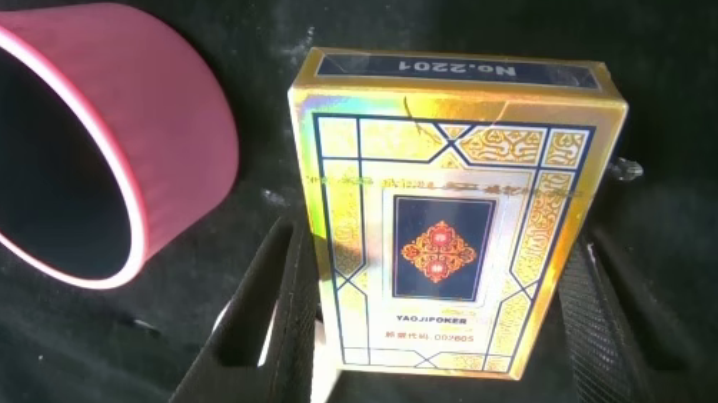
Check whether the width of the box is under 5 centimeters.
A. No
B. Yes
A.
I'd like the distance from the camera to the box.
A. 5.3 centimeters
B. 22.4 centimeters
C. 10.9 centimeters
C.
